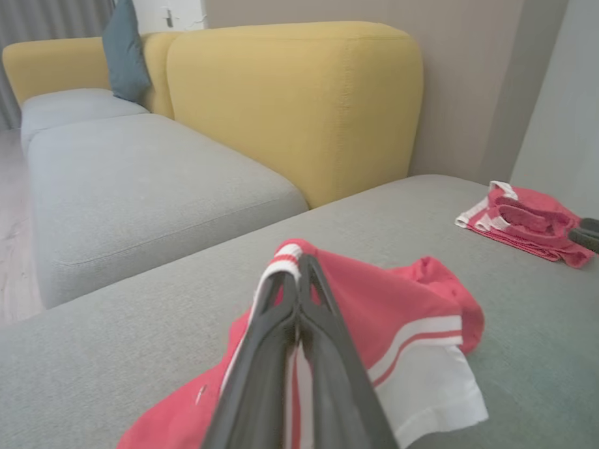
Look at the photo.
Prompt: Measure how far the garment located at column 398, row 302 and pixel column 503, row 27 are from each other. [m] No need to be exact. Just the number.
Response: 0.78

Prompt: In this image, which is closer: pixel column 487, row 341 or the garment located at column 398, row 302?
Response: garment located at column 398, row 302

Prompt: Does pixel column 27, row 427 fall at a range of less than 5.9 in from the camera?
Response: No.

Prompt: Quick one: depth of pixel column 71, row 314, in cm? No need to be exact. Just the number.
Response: 38

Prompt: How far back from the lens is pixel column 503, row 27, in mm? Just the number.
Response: 668

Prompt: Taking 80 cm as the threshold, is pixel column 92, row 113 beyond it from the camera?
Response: Yes.

